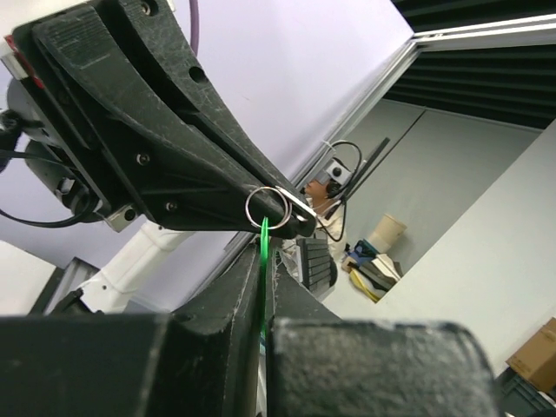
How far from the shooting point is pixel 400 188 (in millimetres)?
3434

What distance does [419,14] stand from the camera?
8.698 ft

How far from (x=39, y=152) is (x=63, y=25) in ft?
0.493

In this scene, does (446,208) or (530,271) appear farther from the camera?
(446,208)

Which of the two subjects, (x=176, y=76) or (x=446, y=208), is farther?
(x=446, y=208)

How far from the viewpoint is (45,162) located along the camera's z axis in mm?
245

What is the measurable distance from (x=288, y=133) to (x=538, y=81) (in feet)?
8.541

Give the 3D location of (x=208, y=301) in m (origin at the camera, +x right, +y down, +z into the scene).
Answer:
(-0.017, 0.022, 0.085)

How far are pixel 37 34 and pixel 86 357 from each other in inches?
5.11

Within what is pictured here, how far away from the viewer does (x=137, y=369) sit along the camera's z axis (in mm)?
31

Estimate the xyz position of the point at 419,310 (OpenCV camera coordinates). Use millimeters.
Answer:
(980, 672, 2327)

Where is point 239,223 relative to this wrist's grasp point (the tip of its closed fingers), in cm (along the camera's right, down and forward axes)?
(-1.2, -1.2, 0.9)

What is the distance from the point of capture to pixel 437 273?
2.403 metres

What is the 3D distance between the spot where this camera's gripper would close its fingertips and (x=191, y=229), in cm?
4.5

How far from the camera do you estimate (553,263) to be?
1.937m

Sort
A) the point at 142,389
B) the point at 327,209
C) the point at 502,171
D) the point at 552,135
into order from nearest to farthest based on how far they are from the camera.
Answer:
the point at 142,389
the point at 327,209
the point at 552,135
the point at 502,171

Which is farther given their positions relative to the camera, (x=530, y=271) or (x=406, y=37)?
(x=530, y=271)

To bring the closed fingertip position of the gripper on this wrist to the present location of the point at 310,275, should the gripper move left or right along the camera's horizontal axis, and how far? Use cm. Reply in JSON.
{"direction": "right", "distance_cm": 8.3}

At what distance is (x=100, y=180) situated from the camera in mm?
164

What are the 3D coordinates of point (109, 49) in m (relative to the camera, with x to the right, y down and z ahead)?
(-0.064, -0.063, 0.130)

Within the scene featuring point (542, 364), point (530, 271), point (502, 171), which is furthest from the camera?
point (502, 171)

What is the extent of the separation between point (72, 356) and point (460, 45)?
833 millimetres

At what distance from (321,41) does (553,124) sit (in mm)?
2551

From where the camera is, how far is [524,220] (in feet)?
7.203

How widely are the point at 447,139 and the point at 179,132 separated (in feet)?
12.280

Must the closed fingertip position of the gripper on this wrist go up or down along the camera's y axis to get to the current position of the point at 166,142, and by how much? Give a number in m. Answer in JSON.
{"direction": "up", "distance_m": 0.045}

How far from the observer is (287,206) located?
140 mm
